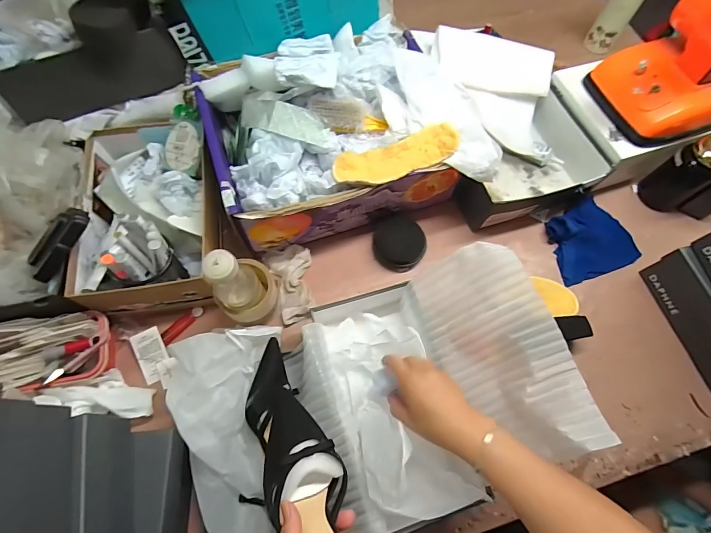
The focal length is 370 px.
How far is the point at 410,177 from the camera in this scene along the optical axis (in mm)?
571

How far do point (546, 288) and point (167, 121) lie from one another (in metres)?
0.710

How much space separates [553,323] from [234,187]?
1.559 ft

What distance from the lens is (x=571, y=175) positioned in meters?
0.742

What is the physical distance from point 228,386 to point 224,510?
0.524ft

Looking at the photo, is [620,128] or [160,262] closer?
[160,262]

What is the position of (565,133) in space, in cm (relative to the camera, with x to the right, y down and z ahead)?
(40.8, -26.0, 72.0)

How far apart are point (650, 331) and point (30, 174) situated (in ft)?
3.282

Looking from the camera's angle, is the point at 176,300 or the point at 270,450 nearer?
the point at 270,450

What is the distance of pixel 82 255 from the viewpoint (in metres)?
0.547

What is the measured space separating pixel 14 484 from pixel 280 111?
533 mm

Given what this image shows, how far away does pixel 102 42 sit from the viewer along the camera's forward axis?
0.511 metres

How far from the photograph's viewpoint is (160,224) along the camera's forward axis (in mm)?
589

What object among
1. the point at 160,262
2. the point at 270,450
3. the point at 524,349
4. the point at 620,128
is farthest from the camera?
the point at 620,128

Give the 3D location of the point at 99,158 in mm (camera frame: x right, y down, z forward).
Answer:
(-434, -182, 626)

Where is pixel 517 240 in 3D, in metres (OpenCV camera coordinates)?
(0.306, -0.050, 0.699)

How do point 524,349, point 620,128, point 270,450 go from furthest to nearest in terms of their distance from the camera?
point 620,128, point 524,349, point 270,450

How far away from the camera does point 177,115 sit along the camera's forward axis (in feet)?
2.040

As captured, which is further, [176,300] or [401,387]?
[176,300]

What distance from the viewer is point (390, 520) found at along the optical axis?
432 millimetres

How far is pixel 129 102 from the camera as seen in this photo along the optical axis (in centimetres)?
61.7

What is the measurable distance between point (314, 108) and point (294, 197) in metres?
0.159

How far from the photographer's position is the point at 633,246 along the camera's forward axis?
680 millimetres
